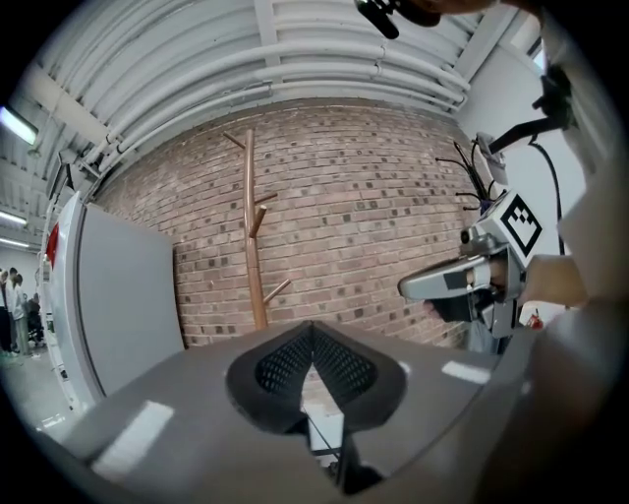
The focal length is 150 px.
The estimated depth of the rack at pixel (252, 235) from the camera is 35.5cm.
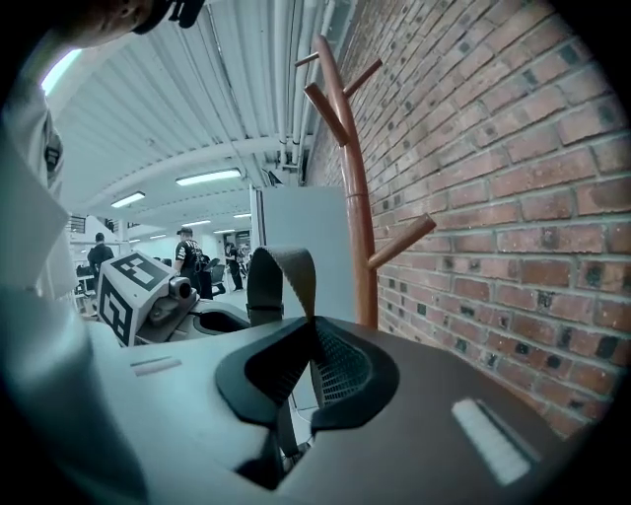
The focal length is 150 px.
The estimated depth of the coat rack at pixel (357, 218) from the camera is 18.0cm.
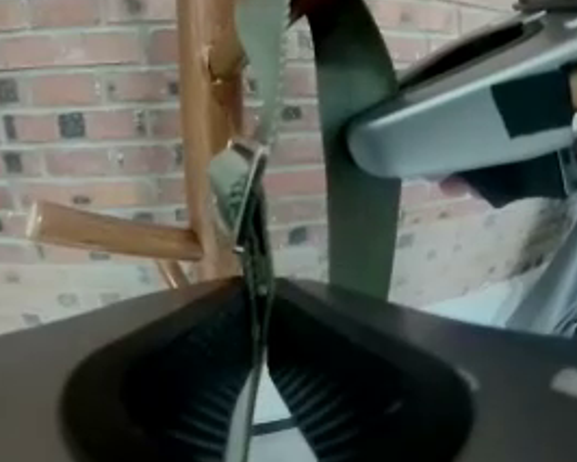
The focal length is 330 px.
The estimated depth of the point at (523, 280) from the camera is 99.6cm.
